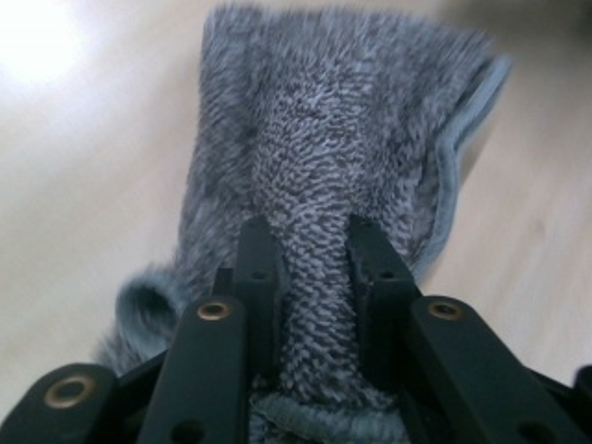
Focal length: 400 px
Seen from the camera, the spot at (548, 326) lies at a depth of 13.3 cm.
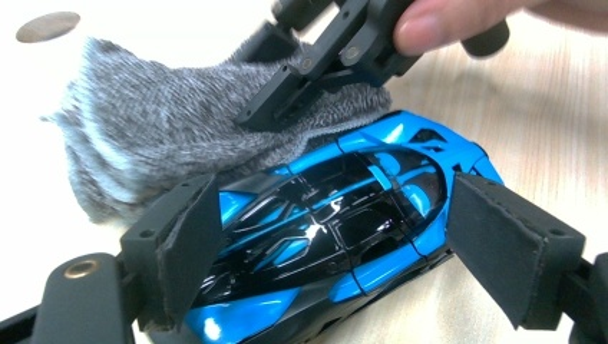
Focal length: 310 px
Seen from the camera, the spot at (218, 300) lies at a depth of 9.9 cm.
